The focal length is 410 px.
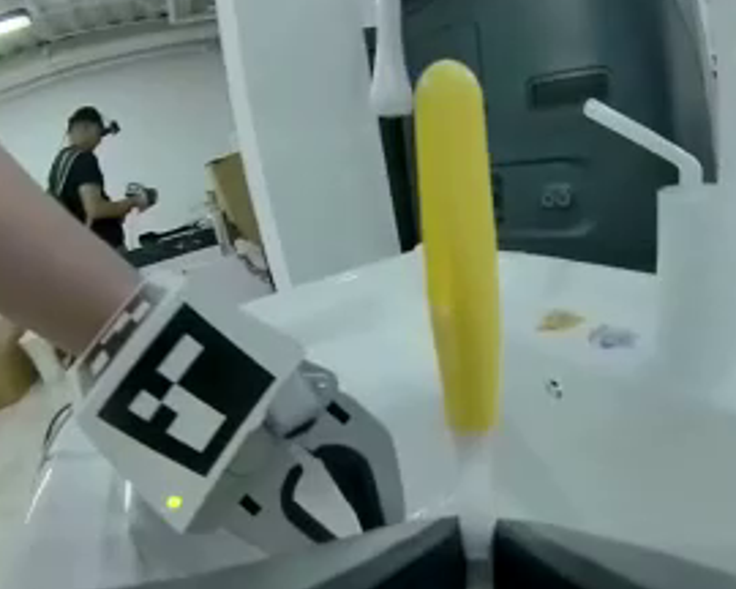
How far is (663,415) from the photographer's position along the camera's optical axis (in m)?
0.197

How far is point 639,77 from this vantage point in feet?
1.512

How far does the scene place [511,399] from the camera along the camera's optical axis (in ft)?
1.081

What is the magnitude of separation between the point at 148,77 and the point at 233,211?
7.155 ft

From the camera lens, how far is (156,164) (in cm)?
309.4

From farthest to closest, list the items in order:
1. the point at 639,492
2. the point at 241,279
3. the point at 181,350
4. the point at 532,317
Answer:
the point at 241,279 → the point at 532,317 → the point at 639,492 → the point at 181,350

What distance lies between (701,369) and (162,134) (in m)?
3.620

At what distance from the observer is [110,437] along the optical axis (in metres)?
0.137

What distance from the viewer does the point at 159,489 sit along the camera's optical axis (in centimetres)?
14.8

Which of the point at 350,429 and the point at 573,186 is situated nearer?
the point at 350,429

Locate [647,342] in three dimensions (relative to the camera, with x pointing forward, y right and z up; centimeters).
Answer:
(24.0, 19.1, -3.2)

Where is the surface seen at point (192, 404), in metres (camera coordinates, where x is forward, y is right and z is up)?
(0.156, -0.068, -0.040)

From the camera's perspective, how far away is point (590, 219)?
55.7 centimetres

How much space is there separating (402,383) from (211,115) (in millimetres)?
3434

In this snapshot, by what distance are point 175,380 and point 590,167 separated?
1.930 ft

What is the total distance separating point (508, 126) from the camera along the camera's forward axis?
0.616 m

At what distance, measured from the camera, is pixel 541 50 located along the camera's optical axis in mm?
531

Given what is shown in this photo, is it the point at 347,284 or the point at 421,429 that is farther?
the point at 347,284

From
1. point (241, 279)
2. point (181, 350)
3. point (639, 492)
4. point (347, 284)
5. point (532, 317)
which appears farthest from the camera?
point (241, 279)

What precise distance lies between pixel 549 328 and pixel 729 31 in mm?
242

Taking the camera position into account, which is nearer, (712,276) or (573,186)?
(712,276)

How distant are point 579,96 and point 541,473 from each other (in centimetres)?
51.4

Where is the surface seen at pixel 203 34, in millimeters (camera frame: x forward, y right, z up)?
(3059, -1388, 2027)
